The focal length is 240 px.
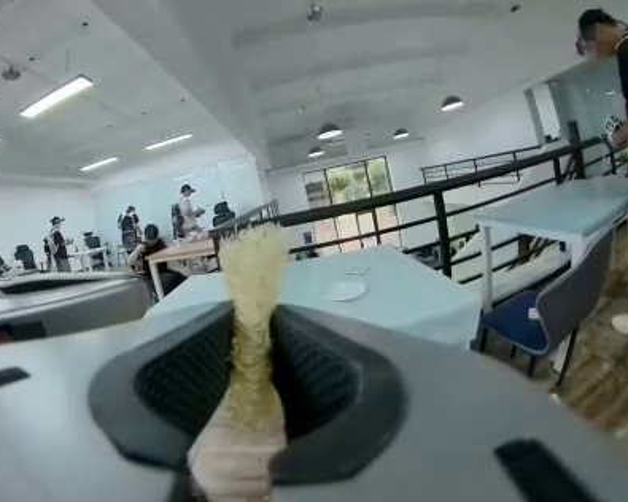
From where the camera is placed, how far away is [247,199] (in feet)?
17.802

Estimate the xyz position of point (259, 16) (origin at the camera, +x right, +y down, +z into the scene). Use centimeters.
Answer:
(-57.2, -313.5, 220.4)

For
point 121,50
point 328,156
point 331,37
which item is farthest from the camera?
point 328,156

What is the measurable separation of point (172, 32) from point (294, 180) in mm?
5606

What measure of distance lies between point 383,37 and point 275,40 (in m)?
2.086

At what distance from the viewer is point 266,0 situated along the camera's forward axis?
6.386 ft

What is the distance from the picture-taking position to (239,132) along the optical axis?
312.5 centimetres

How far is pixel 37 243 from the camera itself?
10.225 ft

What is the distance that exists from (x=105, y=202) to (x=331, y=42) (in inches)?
246.40

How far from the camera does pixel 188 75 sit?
1.288 m

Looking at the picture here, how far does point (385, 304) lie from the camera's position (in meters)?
0.833

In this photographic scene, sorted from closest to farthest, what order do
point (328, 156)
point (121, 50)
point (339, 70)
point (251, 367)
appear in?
point (251, 367)
point (121, 50)
point (339, 70)
point (328, 156)

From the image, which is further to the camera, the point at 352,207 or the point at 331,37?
the point at 331,37

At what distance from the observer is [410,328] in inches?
26.84

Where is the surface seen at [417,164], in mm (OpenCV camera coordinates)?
(2893, -2207, 6212)

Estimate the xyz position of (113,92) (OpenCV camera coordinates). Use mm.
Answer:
(-3301, -2535, 2508)

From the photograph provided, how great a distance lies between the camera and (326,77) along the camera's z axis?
14.061 feet

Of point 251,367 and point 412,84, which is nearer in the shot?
point 251,367

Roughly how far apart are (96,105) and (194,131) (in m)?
2.412

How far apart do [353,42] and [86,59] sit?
4426 mm

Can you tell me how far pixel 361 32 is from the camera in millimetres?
3094

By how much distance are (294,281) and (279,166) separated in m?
5.638

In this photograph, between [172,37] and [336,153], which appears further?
[336,153]
